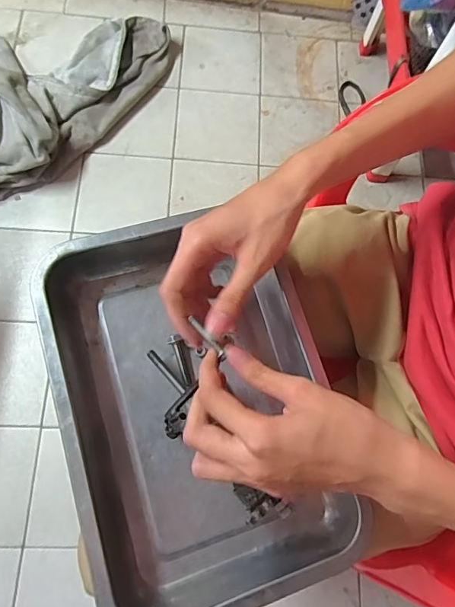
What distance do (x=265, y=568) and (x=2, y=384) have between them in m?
0.762

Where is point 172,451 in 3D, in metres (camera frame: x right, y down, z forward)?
(-0.047, 0.126, 0.395)

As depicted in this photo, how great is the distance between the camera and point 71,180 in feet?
3.475

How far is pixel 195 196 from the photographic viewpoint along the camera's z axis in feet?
3.536

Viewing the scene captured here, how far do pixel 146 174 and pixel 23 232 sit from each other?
12.04 inches

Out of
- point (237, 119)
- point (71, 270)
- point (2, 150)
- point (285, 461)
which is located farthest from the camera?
point (237, 119)

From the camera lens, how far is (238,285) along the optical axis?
321 mm

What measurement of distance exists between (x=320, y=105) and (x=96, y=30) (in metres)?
0.615

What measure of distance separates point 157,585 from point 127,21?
1222 millimetres

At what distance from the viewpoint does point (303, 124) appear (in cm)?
113.6

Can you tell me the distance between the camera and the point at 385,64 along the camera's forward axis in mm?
1209

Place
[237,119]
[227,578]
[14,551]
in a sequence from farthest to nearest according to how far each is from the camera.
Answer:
[237,119]
[14,551]
[227,578]

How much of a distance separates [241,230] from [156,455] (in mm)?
208

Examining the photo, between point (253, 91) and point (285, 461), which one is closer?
point (285, 461)

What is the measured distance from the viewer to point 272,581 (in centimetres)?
33.6

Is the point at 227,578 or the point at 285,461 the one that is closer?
the point at 285,461

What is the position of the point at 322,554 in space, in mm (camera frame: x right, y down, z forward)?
(73, 191, 347)

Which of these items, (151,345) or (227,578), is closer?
(227,578)

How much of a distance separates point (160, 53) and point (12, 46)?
0.403m

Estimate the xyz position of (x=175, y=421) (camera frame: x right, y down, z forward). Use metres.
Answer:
(-0.040, 0.092, 0.360)

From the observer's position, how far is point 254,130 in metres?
1.123

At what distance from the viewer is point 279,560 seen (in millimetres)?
356

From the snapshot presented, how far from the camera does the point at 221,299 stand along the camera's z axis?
12.74 inches
